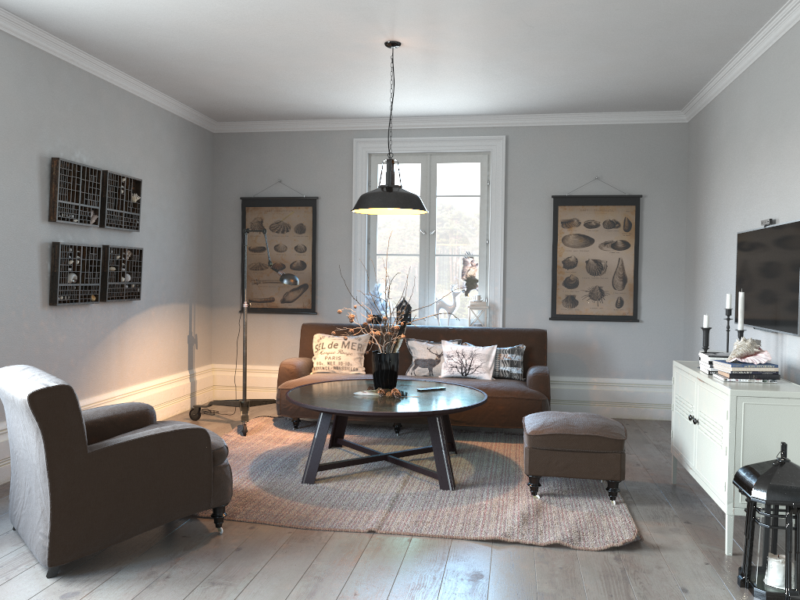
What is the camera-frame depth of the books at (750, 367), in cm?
345.3
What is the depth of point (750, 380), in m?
3.461
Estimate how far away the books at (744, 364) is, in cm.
345.8
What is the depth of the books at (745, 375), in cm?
345.8
